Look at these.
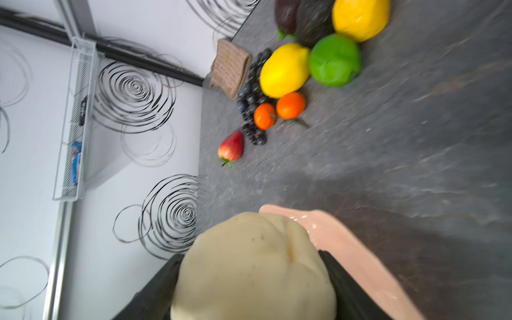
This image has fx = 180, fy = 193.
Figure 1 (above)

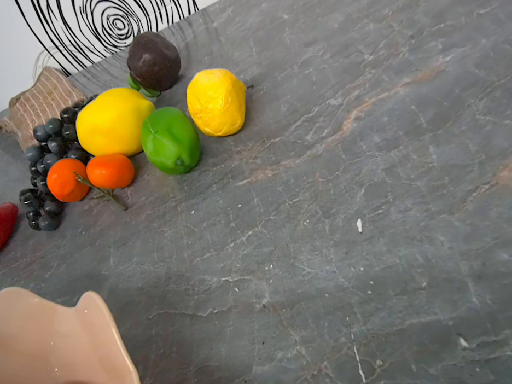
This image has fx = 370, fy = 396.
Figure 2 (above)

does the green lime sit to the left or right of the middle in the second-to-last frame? right
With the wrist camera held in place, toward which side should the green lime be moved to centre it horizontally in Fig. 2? right
